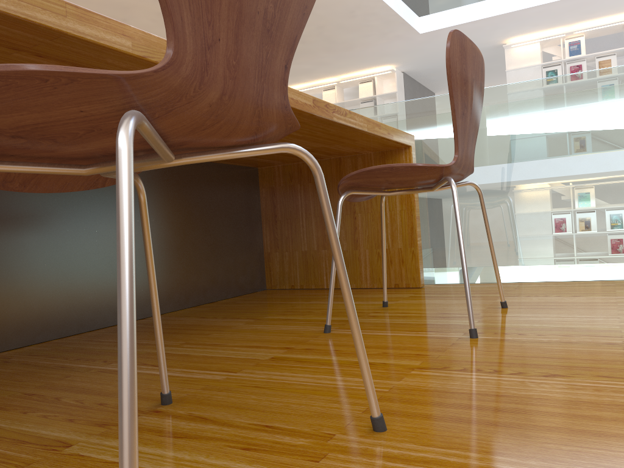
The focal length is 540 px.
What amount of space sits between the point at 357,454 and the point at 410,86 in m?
9.14

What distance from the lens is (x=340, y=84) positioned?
9.09 meters

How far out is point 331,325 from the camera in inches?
57.2

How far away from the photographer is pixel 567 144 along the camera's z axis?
2.00 m

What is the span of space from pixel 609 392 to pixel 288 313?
3.50ft

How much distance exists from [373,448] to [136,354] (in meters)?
0.37

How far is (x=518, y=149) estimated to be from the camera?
2071 mm

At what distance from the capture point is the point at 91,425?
0.78 meters

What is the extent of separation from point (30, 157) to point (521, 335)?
1.00 meters

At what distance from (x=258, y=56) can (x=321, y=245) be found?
1801 millimetres

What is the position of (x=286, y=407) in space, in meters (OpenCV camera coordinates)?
(-0.04, 0.26, 0.80)

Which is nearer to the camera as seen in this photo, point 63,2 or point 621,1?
point 63,2

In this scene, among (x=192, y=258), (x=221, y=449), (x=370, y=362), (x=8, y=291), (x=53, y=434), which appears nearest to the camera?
(x=221, y=449)

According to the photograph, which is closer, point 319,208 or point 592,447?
point 592,447

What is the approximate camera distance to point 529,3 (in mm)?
6505

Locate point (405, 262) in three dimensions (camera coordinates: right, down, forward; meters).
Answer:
(0.37, 0.11, 2.15)

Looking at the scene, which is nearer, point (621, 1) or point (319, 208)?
point (319, 208)

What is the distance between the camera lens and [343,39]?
728 cm

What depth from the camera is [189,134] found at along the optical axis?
522 mm

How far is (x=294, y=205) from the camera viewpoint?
7.82ft

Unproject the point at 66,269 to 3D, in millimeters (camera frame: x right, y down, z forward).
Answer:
(-710, 101, 1565)

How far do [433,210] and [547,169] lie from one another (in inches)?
17.8

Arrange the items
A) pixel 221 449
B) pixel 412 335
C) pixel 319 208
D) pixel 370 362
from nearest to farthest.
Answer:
1. pixel 221 449
2. pixel 370 362
3. pixel 412 335
4. pixel 319 208
